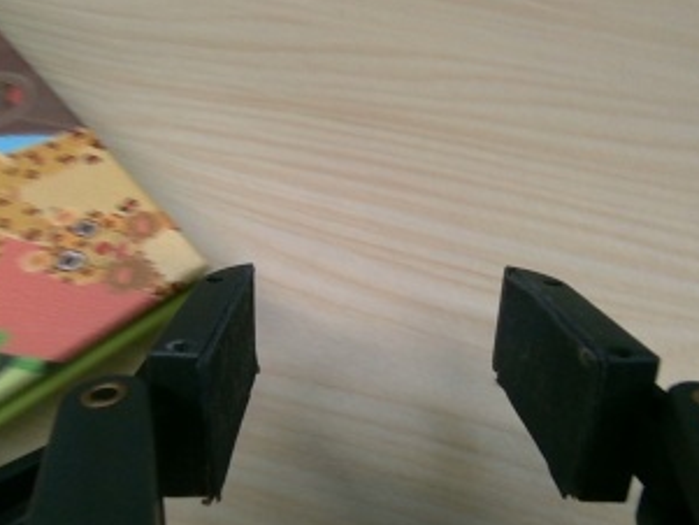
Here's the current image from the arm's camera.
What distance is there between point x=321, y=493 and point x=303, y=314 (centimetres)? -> The distance is about 4.4 centimetres.
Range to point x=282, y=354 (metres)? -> Depth: 0.126 metres.
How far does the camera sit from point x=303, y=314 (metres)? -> 0.133 metres or so.
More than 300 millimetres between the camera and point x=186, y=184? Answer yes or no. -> no
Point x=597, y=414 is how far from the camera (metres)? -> 0.068 metres or so.
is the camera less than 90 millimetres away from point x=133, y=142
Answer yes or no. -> no
